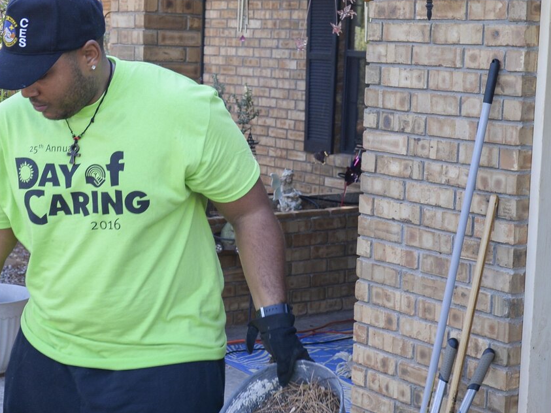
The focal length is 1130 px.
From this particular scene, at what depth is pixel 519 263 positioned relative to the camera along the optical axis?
4214 millimetres

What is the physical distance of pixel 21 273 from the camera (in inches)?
346

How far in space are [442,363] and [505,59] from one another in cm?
122

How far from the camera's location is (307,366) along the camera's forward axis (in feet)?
8.91

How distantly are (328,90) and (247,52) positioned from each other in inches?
53.0

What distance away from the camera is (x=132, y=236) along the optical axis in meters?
2.63

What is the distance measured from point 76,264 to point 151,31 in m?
4.13

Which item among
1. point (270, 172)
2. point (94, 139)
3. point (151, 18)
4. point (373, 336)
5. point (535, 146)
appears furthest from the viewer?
point (270, 172)

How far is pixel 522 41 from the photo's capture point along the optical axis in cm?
409

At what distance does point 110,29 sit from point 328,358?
2.48 metres

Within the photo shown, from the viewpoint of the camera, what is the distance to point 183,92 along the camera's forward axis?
8.85ft

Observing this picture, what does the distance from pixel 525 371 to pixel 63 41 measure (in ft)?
7.90

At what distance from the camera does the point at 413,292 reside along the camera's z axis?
464 cm

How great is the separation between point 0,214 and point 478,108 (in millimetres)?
2056

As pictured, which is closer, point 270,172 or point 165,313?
point 165,313

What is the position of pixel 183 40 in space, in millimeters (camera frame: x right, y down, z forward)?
(-530, -970, 6797)

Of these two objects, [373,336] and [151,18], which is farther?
[151,18]

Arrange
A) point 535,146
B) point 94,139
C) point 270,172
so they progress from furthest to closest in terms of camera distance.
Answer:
point 270,172
point 535,146
point 94,139

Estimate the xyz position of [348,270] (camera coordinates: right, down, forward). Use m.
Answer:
(0.49, 0.43, 7.68)

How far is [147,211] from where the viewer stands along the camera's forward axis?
2.62 meters

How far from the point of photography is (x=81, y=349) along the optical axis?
8.91ft

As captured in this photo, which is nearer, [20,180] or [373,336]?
[20,180]

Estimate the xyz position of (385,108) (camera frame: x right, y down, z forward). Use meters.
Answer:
(0.46, -0.41, 4.73)
